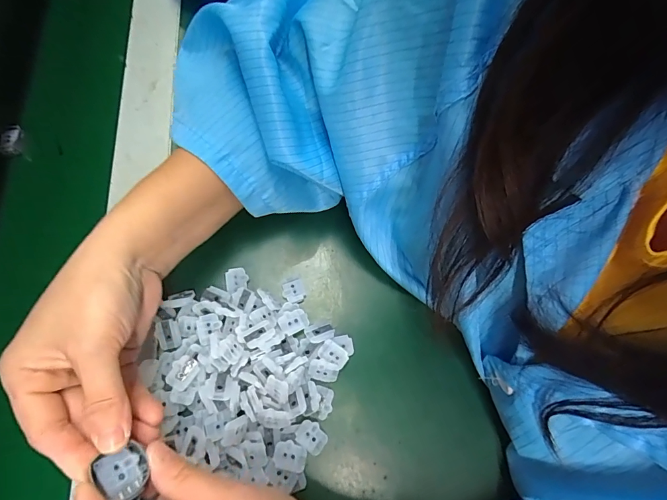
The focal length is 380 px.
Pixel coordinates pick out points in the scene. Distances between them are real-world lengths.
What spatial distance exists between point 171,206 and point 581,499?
0.928 ft

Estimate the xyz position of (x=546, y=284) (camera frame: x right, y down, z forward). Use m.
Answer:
(0.113, 0.018, 0.203)

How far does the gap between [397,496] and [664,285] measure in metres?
0.202

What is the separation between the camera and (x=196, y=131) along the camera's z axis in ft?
0.860

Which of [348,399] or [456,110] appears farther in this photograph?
[348,399]

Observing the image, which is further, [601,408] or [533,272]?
[533,272]

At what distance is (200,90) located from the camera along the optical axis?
0.895 feet

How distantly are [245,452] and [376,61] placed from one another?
10.23 inches

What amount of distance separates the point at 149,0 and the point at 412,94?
350 mm

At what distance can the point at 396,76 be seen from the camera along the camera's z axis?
231mm

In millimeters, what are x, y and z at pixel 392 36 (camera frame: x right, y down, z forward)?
(34, -123, 221)

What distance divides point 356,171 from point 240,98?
96 mm

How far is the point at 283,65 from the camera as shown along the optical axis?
0.930 feet

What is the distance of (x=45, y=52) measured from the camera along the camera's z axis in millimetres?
805

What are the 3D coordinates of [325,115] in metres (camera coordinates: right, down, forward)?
(-0.005, -0.088, 0.251)

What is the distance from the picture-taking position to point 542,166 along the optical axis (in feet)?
0.583

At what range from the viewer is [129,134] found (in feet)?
1.120

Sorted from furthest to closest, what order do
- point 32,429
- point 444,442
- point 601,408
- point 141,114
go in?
point 141,114, point 444,442, point 32,429, point 601,408

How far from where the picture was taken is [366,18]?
22.0 cm

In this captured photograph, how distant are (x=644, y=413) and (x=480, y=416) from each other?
0.466ft

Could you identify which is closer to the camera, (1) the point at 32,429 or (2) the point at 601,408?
(2) the point at 601,408

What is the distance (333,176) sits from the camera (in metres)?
0.274

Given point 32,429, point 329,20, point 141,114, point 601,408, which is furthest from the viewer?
point 141,114
